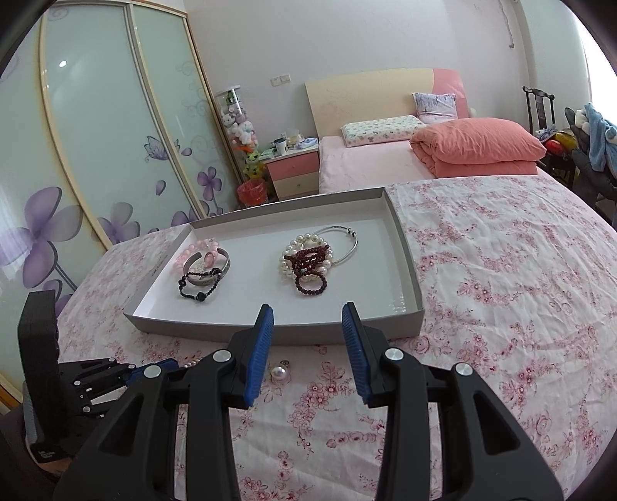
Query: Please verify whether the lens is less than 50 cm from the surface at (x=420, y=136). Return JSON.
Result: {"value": false}
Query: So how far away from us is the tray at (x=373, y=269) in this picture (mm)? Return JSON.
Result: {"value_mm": 239}
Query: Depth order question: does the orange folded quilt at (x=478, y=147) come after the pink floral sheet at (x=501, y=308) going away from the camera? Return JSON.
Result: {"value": true}
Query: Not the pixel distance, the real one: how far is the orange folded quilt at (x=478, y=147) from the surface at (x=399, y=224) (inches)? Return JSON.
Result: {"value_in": 39.3}
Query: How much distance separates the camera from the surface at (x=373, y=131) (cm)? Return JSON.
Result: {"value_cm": 156.0}
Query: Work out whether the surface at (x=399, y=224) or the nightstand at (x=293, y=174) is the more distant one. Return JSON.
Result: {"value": "nightstand at (x=293, y=174)"}
